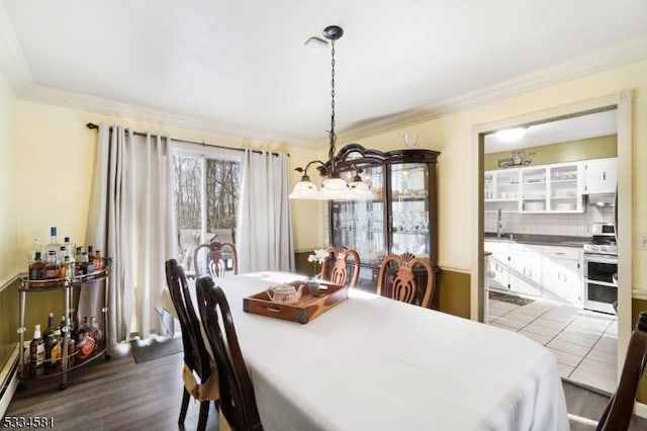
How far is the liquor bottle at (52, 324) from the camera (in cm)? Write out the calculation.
Edge pixels: (51, 312), (51, 334)
Physical size ≈ 19.3 cm
Size in the image = 334 − 312 = 22 px
Focal length ≈ 300 px
Depth = focal length × physical size ÷ size in the image = 300 × 19.3 ÷ 22 = 263.2 cm
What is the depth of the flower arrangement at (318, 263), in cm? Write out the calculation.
Edge pixels: (321, 248), (321, 274)
Physical size ≈ 21.3 cm
Size in the image = 274 − 248 = 26 px
Depth = focal length × physical size ÷ size in the image = 300 × 21.3 ÷ 26 = 245.8 cm
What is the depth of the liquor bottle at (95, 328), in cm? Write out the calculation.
Edge pixels: (96, 317), (96, 340)
Physical size ≈ 21.4 cm
Size in the image = 340 − 317 = 23 px
Depth = focal length × physical size ÷ size in the image = 300 × 21.4 ÷ 23 = 279.1 cm
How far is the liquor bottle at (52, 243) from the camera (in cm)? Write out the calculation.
Edge pixels: (50, 227), (48, 258)
Physical size ≈ 26.8 cm
Size in the image = √((50 − 48)² + (258 − 227)²) = 31 px
Depth = focal length × physical size ÷ size in the image = 300 × 26.8 ÷ 31 = 259.4 cm
